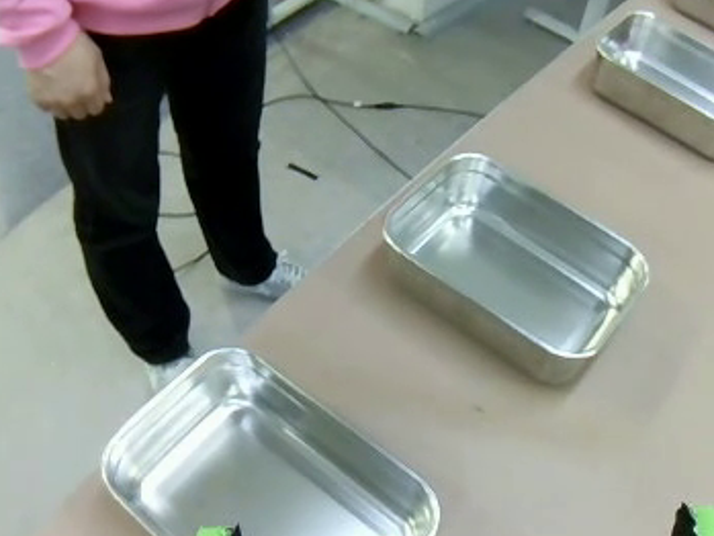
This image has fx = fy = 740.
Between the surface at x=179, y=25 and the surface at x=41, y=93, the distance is 19 cm.
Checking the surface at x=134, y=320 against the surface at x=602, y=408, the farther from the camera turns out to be the surface at x=134, y=320.
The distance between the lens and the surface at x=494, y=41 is 233 cm.
